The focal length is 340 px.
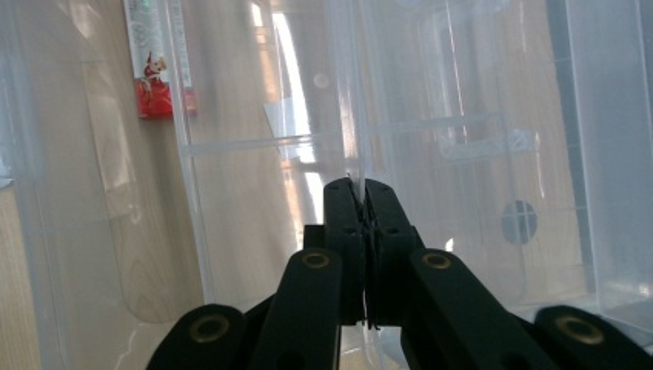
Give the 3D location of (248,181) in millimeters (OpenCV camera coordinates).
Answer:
(-65, -3, 281)

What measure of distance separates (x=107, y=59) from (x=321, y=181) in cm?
19.3

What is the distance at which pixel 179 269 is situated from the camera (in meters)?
0.272

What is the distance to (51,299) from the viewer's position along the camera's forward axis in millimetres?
232

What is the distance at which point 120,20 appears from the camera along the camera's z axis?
0.854 feet

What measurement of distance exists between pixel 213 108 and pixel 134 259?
0.446 feet

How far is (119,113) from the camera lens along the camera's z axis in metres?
0.257

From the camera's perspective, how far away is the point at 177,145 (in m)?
0.267

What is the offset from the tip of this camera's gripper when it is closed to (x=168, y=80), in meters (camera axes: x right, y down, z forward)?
(-0.127, -0.084, 0.137)

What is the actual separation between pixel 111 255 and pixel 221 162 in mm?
107

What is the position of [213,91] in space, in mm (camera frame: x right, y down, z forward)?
(-94, -78, 279)

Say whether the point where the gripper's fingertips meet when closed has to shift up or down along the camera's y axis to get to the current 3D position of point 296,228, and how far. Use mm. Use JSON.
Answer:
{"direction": "down", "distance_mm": 31}

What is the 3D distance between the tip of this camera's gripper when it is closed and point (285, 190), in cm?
18.1

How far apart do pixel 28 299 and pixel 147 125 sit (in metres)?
0.152

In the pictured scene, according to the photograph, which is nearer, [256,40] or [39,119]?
[39,119]

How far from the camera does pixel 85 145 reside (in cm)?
24.8

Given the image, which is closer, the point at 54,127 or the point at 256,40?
the point at 54,127

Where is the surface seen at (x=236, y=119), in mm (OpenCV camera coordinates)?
(-76, -55, 284)

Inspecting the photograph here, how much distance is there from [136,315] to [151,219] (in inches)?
3.01

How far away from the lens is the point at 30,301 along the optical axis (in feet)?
0.797

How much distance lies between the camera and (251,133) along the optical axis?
0.286 meters

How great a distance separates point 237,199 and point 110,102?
12.2cm

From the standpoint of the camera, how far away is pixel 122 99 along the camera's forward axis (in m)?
0.257
